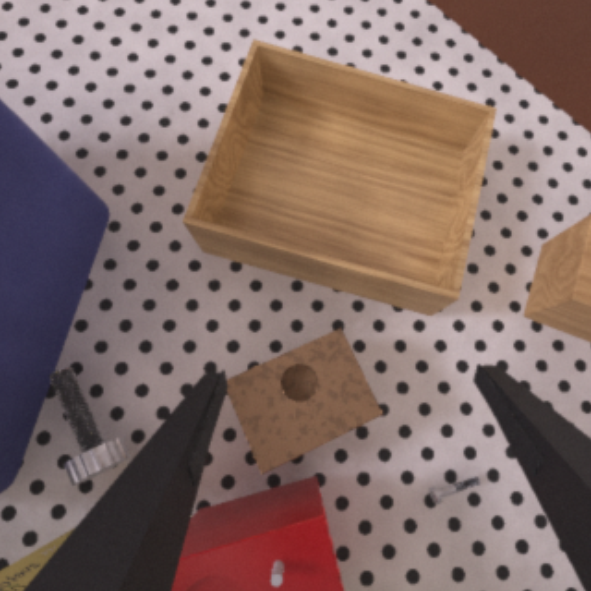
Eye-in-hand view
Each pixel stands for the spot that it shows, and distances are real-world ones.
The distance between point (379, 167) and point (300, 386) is 17 cm.
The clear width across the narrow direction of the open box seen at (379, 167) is 12 cm.
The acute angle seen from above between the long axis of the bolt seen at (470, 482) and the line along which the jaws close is 15°.
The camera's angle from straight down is 16°.
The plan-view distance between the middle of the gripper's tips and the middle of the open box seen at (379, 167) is 13 cm.
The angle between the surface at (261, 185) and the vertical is 90°.
